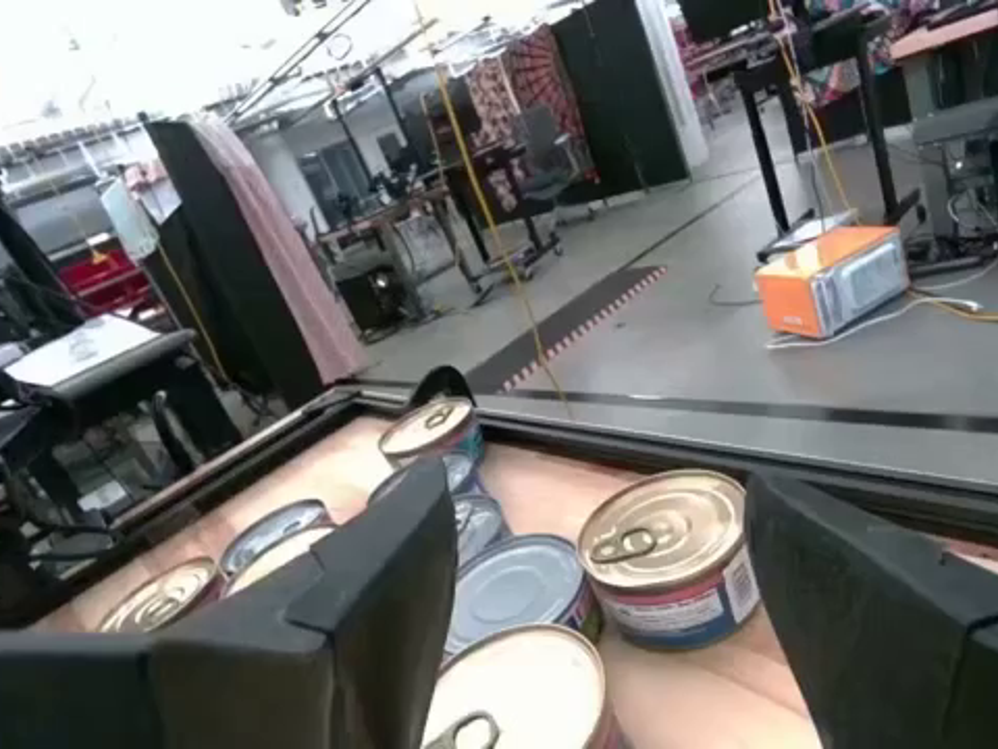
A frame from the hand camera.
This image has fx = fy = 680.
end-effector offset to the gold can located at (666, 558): 1.7 in to the right, then 5.0 in down, then 6.4 in forward
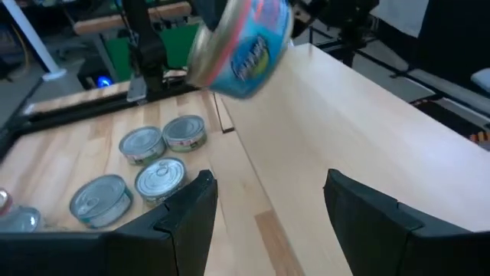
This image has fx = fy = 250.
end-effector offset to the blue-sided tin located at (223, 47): 1.0 in to the left, then 2.3 in up, then 3.0 in forward
